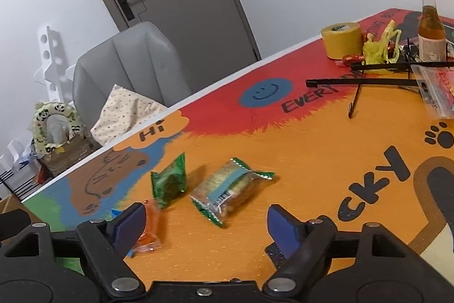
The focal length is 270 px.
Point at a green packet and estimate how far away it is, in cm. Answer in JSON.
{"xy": [229, 186], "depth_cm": 27.3}
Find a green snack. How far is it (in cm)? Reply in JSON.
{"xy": [168, 182], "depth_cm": 31.3}
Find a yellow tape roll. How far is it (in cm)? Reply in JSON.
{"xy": [342, 39], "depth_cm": 40.0}
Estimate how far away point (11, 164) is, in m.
1.659
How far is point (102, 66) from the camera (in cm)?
101.4
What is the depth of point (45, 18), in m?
1.486
